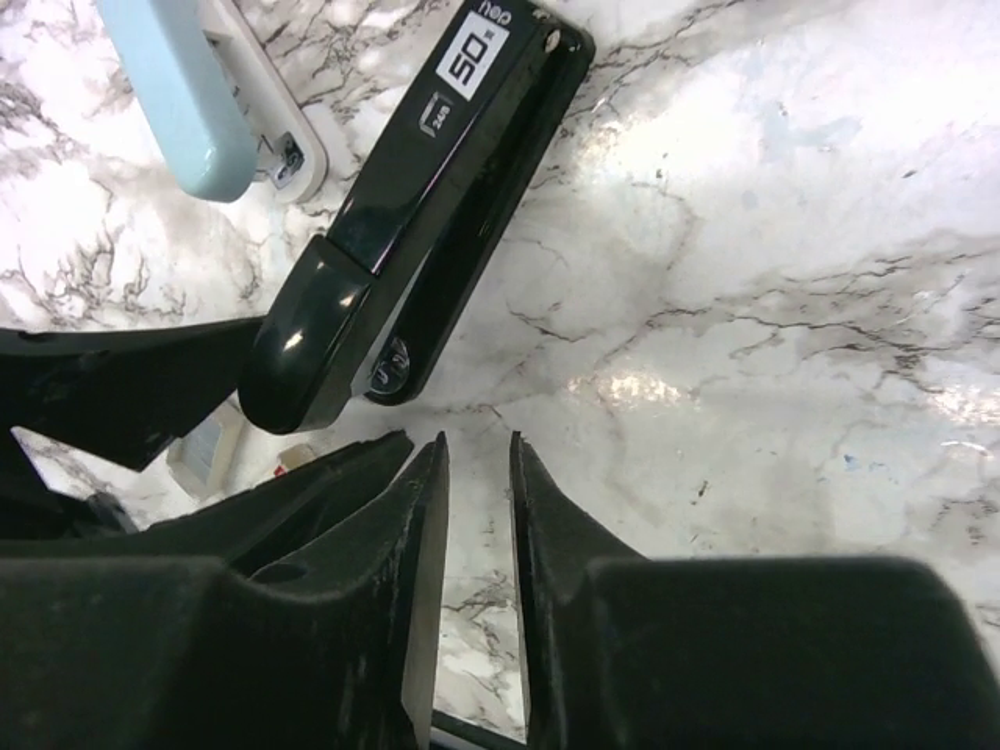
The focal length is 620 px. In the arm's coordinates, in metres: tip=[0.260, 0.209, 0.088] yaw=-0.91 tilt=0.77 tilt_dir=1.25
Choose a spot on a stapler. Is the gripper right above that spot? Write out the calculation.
Stapler: at (363, 316)
Spot straight below the gripper: (588, 386)
Offset right in the image ≈ -0.048 m
Offset up in the image ≈ 0.030 m
Image right, in the arm's axes = (cos(yaw), sin(yaw)) = (cos(-0.91), sin(-0.91)) = (0.614, -0.790)
Image up, in the arm's axes = (-sin(yaw), cos(yaw)) = (0.790, 0.614)
Move = offset right * image right + offset up * image up = -0.048 * (0.614, -0.790) + 0.030 * (0.790, 0.614) = (-0.006, 0.056) m
New position = tip + move = (0.260, 0.209) + (-0.006, 0.056) = (0.254, 0.265) m
Distance to move = sqrt((-0.006)^2 + 0.056^2) = 0.056 m
Lined up (within 0.02 m)? 0.056 >= 0.02, so no
